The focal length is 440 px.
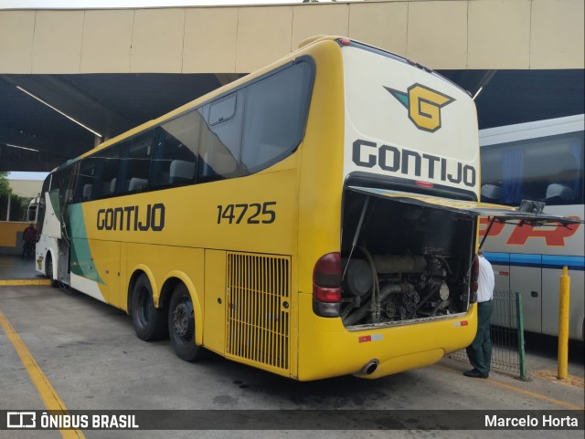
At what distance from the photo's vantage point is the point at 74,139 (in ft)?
76.0

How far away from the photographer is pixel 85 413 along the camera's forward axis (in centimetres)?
415

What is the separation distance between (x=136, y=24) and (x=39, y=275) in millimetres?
9058

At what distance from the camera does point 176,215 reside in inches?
233

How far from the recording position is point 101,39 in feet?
40.9

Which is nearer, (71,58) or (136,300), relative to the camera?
(136,300)

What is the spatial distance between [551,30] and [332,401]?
7440mm

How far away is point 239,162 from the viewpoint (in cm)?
475

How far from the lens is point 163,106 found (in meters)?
17.4

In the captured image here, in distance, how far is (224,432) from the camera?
3.83 meters

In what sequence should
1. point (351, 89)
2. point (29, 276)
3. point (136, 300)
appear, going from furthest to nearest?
point (29, 276) > point (136, 300) > point (351, 89)

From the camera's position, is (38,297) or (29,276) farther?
(29,276)

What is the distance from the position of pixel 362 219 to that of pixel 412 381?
98.0 inches

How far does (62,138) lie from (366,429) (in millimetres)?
23662

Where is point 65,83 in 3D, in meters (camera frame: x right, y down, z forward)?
(-7.48, -4.48, 14.52)

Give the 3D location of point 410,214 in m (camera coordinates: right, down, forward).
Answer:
(1.29, -0.06, 4.82)

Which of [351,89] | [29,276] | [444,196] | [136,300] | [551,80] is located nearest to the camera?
[351,89]

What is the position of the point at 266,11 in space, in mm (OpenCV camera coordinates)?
(-679, -5432, 11492)

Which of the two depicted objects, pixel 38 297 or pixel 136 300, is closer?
pixel 136 300

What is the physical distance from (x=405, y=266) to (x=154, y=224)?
371 cm

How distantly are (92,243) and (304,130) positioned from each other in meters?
6.56

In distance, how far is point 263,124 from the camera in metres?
4.52

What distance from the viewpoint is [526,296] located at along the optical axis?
686cm
